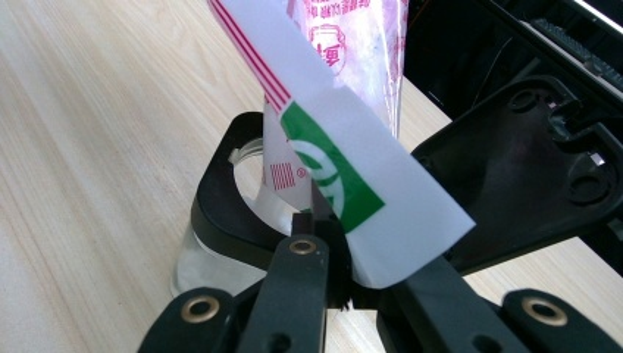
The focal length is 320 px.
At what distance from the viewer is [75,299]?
0.472ft

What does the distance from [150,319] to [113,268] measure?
0.032 meters

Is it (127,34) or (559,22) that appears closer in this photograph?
(127,34)

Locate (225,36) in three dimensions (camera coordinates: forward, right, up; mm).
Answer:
(351, -94, 155)

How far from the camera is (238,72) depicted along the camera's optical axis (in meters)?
0.318

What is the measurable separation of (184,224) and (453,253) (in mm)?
148

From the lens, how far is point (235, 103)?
284 mm

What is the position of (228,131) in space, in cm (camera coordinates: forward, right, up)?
(13.9, -3.6, 1.9)

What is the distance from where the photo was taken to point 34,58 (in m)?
0.218

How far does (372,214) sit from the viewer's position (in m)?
0.071

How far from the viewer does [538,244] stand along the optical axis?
0.092 metres

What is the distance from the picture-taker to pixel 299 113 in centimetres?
7.8

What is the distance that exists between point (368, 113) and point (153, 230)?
0.506ft

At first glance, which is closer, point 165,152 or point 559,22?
point 165,152

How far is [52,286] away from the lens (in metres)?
0.143

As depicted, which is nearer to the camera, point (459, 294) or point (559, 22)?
point (459, 294)

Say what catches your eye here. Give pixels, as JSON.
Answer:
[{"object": "small glass jar", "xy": [199, 265]}]
